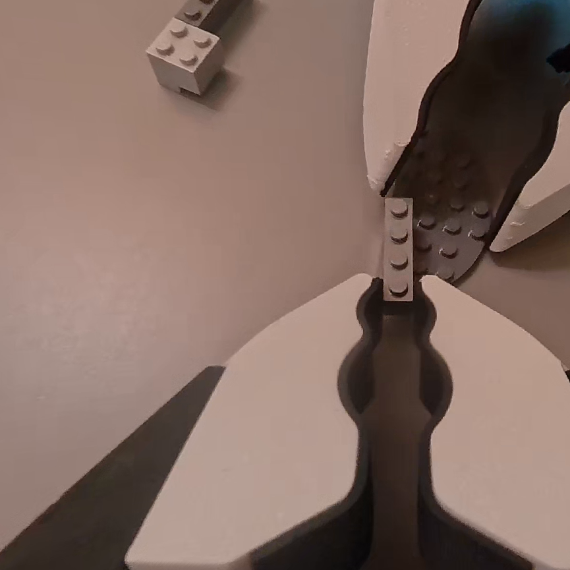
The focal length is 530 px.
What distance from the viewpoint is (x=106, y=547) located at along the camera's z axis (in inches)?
2.70

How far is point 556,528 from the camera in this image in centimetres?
6.0

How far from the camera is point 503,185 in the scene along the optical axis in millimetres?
165

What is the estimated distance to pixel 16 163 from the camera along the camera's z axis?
0.596 feet

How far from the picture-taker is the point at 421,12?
129 millimetres

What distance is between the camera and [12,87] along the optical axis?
193 millimetres

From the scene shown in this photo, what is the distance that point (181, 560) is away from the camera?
0.065 metres

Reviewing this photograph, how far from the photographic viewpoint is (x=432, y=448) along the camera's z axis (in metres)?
0.074

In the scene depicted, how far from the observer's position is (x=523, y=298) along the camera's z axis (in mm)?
150
